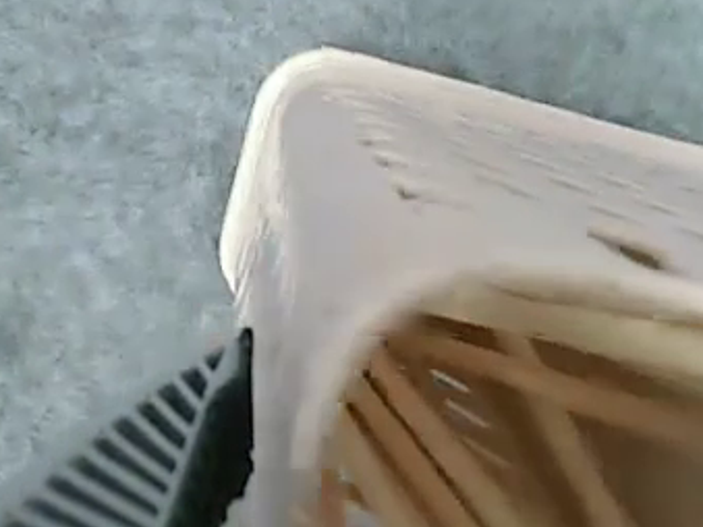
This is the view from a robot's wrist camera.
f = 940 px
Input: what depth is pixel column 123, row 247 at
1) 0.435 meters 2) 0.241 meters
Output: 2) 0.241 meters
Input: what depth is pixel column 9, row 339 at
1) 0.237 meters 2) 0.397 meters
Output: 1) 0.237 meters
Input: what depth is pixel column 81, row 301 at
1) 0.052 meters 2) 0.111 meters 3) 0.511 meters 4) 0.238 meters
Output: 4) 0.238 meters
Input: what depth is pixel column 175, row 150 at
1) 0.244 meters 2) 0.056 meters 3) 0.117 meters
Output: 1) 0.244 meters
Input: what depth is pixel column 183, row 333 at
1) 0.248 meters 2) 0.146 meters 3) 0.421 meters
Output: 1) 0.248 meters
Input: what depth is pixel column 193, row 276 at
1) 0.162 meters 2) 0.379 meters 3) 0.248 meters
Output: 3) 0.248 meters
